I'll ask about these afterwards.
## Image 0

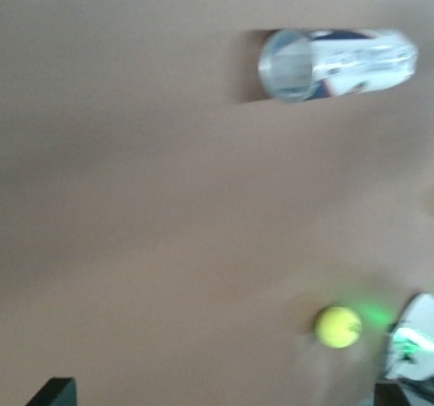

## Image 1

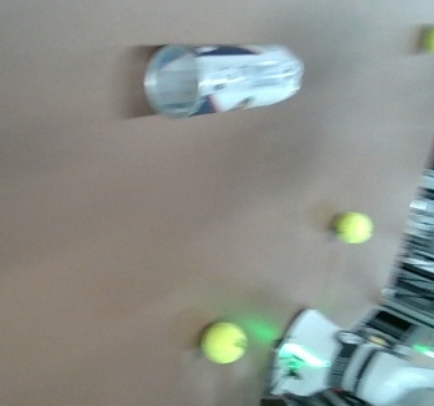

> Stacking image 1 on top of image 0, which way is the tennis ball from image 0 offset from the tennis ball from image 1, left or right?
right
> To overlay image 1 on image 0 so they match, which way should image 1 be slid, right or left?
right
